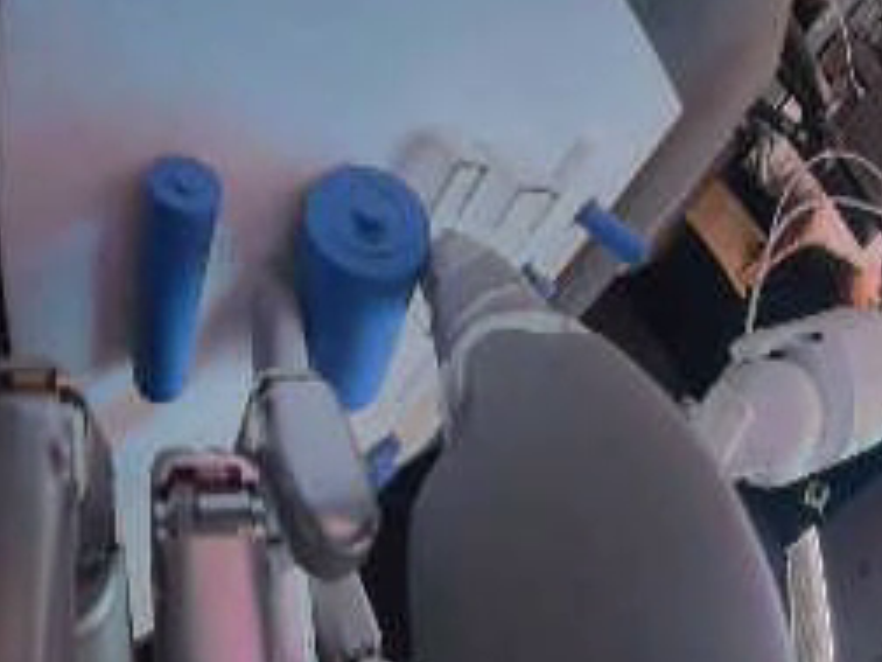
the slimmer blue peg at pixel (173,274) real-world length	4.8 centimeters
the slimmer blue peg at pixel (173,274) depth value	8.2 centimeters
